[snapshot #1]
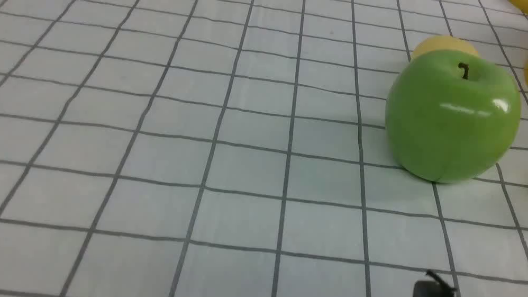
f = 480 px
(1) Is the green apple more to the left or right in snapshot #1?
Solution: right
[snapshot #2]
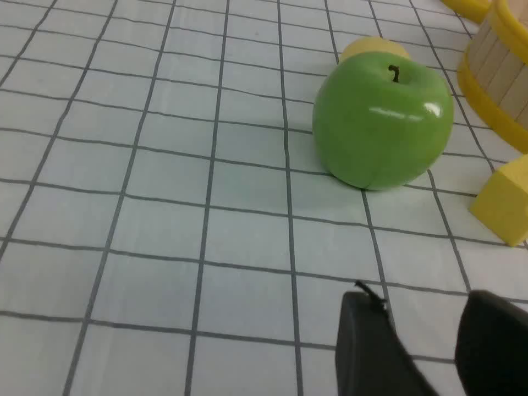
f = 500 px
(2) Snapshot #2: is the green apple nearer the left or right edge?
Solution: right
